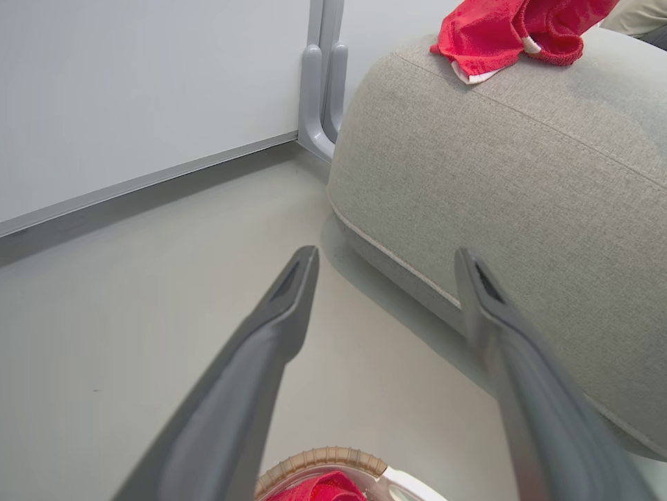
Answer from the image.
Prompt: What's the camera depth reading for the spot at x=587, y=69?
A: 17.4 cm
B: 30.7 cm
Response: B

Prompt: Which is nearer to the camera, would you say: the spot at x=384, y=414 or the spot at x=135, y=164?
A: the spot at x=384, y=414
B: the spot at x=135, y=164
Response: A

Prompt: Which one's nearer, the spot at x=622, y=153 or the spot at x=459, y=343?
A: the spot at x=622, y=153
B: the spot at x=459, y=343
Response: A

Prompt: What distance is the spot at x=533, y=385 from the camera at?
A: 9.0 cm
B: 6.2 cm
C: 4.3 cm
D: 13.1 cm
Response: B

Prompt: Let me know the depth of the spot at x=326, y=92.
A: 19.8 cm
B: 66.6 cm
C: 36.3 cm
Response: B

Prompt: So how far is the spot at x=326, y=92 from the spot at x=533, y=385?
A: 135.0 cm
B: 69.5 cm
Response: B

